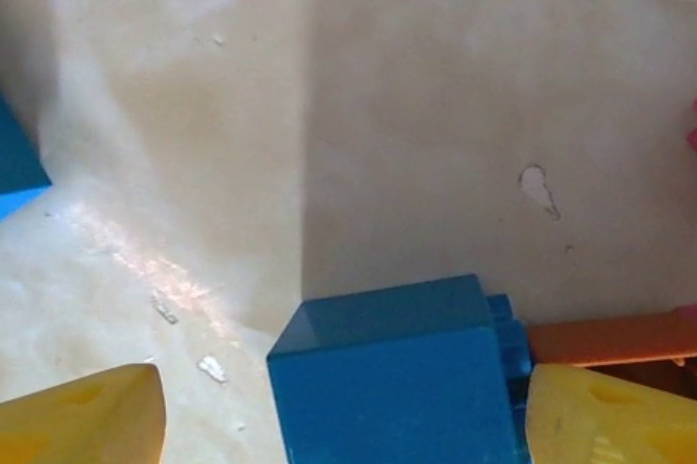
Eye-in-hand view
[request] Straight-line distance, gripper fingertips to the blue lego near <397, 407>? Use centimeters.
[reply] Estimated at 1.1 centimeters.
